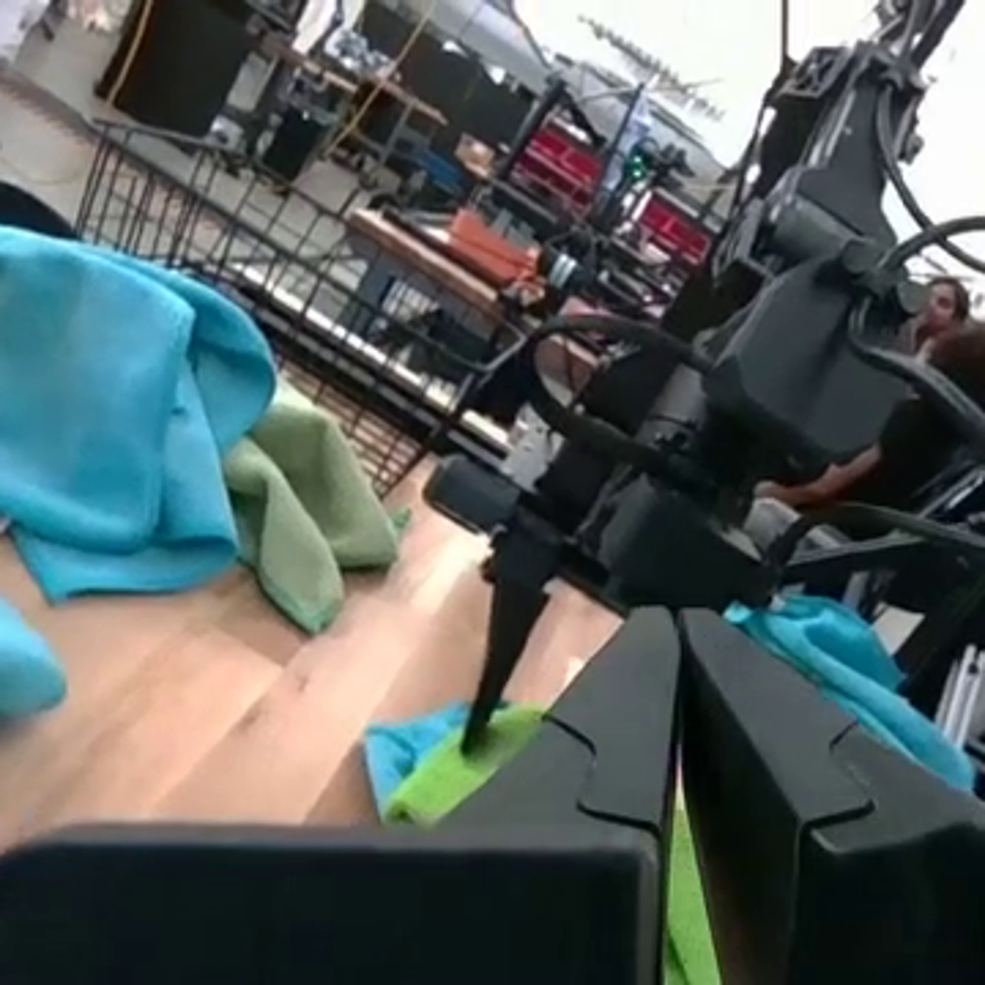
**Calculate the end-effector-frame translation, excluding approach, that aligns the gripper with the green towel at pixel column 422, row 792.
A) left: 0.079 m, up: 0.164 m B) right: 0.079 m, down: 0.164 m C) right: 0.079 m, up: 0.164 m D) left: 0.079 m, down: 0.164 m**
D)

**What depth does the camera see the green towel at pixel column 422, row 792 at?
A) 0.201 m B) 0.336 m C) 0.943 m D) 0.563 m**
B)

**How far is the sky-blue fuzzy microfiber towel at pixel column 108, row 357 displaced sideways from the gripper fingers?
A) left: 0.232 m B) right: 0.232 m**
A)

**What is the depth gap between the gripper fingertips and the sky-blue fuzzy microfiber towel at pixel column 108, row 357, along the approach direction only?
A) 0.179 m B) 0.295 m C) 0.486 m D) 0.109 m**
B)

